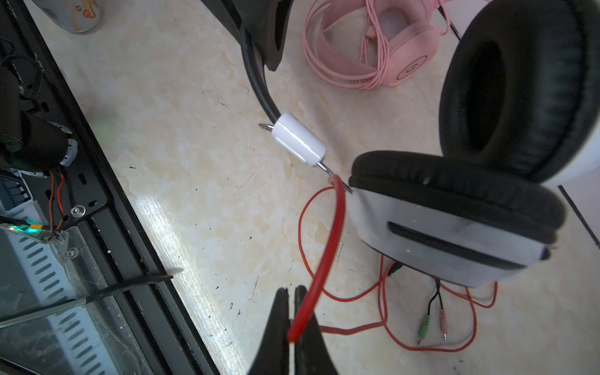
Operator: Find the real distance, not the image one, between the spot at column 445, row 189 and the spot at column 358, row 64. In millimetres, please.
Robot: Approx. 315 mm.
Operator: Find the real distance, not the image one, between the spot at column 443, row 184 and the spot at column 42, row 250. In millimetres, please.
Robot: Approx. 432 mm.
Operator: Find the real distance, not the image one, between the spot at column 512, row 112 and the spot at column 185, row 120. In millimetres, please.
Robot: Approx. 362 mm.
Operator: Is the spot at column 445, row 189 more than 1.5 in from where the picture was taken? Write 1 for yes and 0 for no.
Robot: 1
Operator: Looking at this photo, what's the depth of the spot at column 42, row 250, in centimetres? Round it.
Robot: Approx. 27 cm.
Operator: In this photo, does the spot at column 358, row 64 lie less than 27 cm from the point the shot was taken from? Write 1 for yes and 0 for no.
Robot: 0
